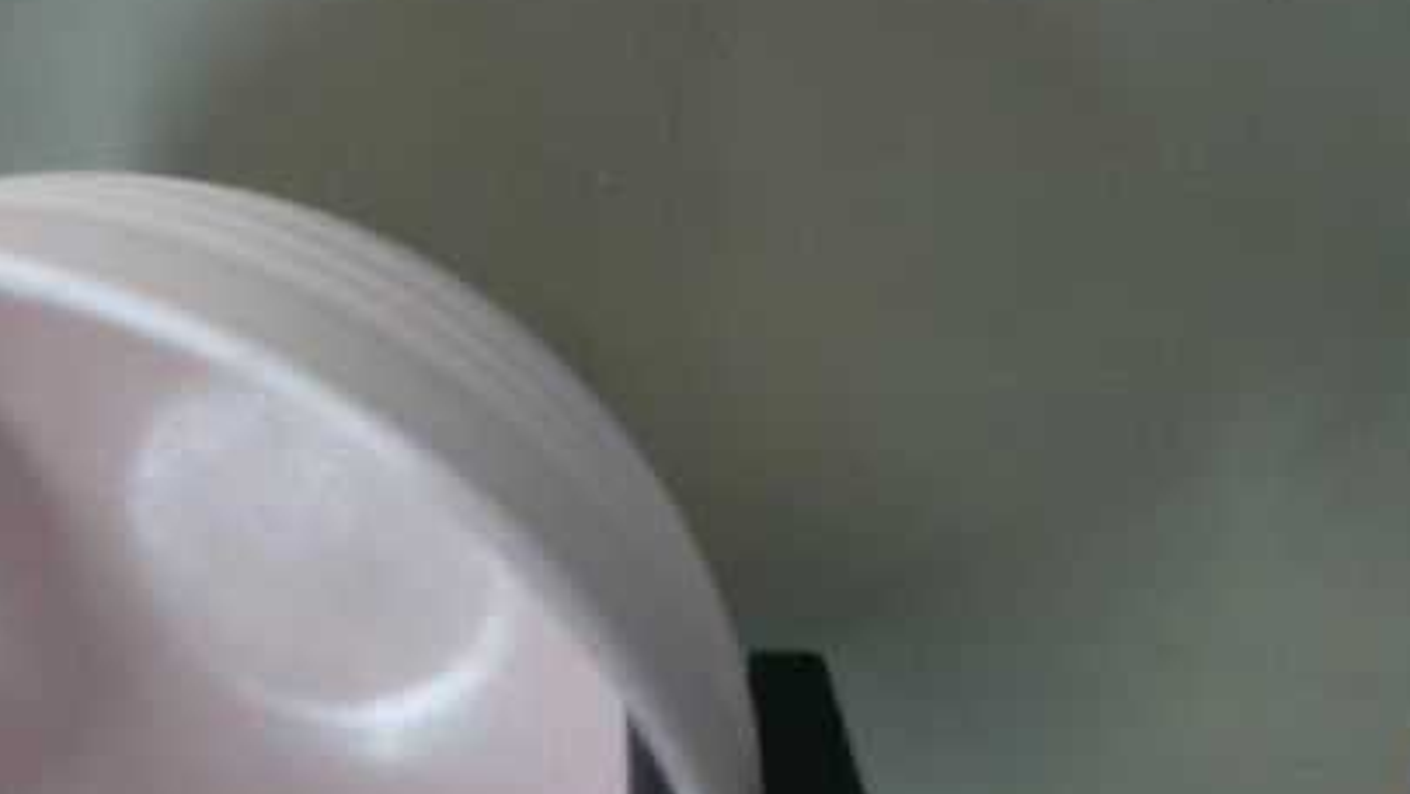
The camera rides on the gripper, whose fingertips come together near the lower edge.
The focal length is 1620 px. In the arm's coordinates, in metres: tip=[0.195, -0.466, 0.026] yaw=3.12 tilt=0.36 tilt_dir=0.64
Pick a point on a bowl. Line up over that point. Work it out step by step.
Bowl: at (8, 555)
Where the gripper would land: (776, 611)
Gap right in the picture ≈ -0.084 m
Gap up in the picture ≈ 0.009 m
Picture right, in the arm's axes = (cos(yaw), sin(yaw)) = (cos(3.12), sin(3.12)) = (-1.000, 0.022)
Picture up, in the arm's axes = (-sin(yaw), cos(yaw)) = (-0.022, -1.000)
Move = gap right * picture right + gap up * picture up = -0.084 * (-1.000, 0.022) + 0.009 * (-0.022, -1.000) = (0.084, -0.011) m
Target = tip + move = (0.195, -0.466) + (0.084, -0.011) = (0.279, -0.477) m
Length of the move = sqrt(0.084^2 + (-0.011)^2) = 0.085 m
Lined up to begin with (within 0.02 m)? 0.085 >= 0.02, so no
